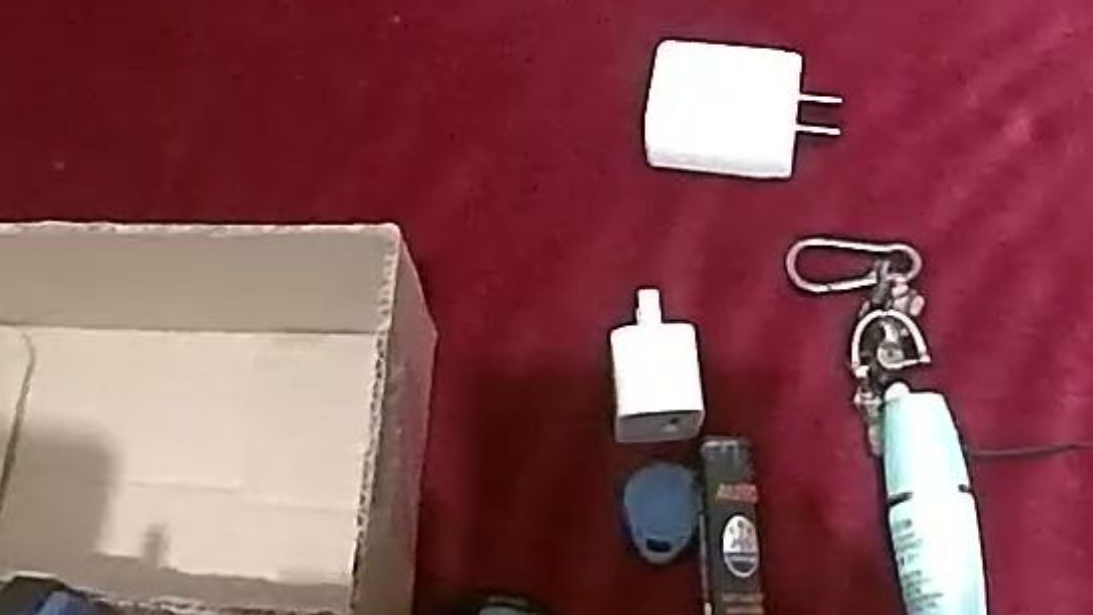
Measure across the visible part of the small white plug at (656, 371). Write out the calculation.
Real span: about 4.9 cm
Endpoints: (651, 290), (661, 442)
Span in pixels = sqrt((661 - 651)^2 + (442 - 290)^2) = 152 px
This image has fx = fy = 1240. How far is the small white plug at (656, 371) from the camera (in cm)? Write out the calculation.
Distance = focal length * real span / span in pixels = 1240 * 4.9 / 152 = 40.0 cm
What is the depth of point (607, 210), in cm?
43.4
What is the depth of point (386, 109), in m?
0.460
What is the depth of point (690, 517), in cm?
37.5
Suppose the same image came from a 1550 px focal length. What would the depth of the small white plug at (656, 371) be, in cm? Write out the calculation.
Distance = focal length * real span / span in pixels = 1550 * 4.9 / 152 = 50.0 cm
